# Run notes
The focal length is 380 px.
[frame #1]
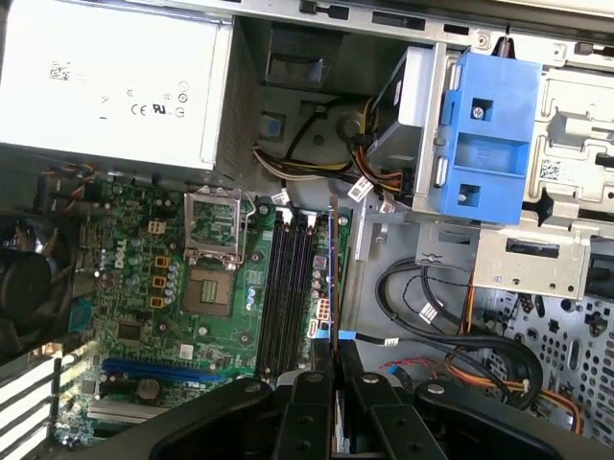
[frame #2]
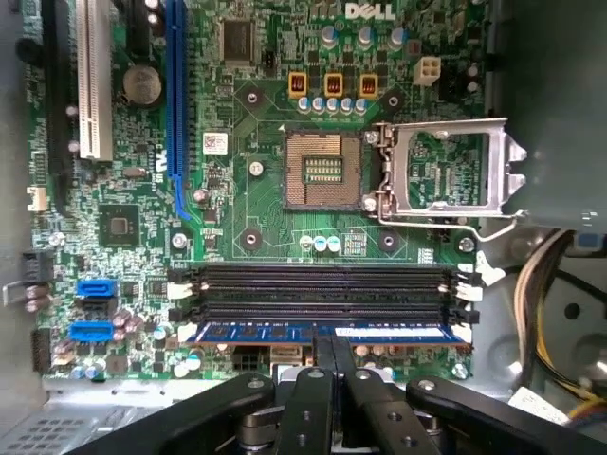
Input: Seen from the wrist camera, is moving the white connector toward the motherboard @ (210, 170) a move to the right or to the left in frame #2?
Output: left
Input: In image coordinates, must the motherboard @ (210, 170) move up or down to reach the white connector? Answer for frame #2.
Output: up
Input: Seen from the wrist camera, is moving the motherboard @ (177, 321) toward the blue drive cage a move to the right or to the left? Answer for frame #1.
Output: right
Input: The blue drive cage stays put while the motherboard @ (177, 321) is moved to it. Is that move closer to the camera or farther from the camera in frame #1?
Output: closer
